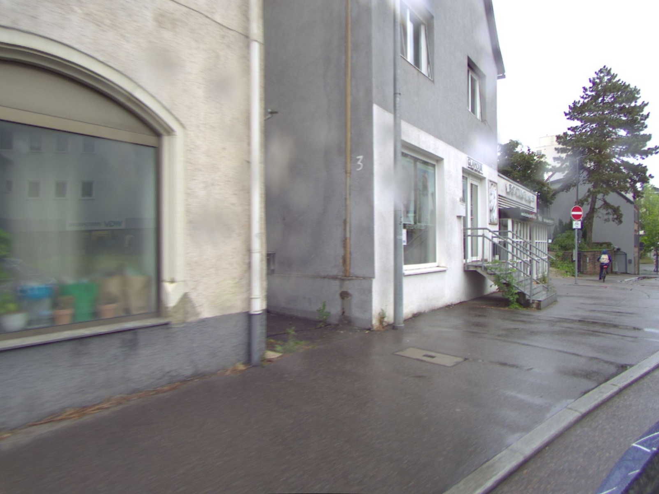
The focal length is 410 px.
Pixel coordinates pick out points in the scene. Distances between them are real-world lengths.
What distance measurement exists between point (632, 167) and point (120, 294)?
141 ft

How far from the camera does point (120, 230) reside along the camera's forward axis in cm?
396

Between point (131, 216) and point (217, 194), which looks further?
point (217, 194)

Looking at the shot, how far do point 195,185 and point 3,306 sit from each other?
192 centimetres

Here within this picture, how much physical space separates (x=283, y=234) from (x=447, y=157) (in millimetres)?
4253

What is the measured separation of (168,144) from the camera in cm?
403

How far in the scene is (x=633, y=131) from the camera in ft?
121

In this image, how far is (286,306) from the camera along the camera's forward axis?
7640mm

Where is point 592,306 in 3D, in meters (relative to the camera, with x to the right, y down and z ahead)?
(5.97, 1.31, 9.48)

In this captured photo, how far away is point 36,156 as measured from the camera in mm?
3529

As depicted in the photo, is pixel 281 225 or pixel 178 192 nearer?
pixel 178 192

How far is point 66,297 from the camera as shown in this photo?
3.46 metres

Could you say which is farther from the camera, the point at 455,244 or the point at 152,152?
the point at 455,244

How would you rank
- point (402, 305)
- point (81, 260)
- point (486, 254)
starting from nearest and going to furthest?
point (81, 260)
point (402, 305)
point (486, 254)

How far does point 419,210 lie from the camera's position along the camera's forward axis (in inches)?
343

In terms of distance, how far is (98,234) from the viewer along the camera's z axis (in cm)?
398

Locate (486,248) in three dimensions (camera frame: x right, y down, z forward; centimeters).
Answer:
(455, 2, 1201)

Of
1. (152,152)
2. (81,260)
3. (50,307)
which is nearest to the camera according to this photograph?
(50,307)

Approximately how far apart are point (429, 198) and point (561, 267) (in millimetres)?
23542

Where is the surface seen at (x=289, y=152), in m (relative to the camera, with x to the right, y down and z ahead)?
(-0.75, -1.72, 7.66)

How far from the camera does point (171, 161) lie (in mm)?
4028

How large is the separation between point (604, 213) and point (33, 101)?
2000 inches

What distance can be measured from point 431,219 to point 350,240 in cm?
321
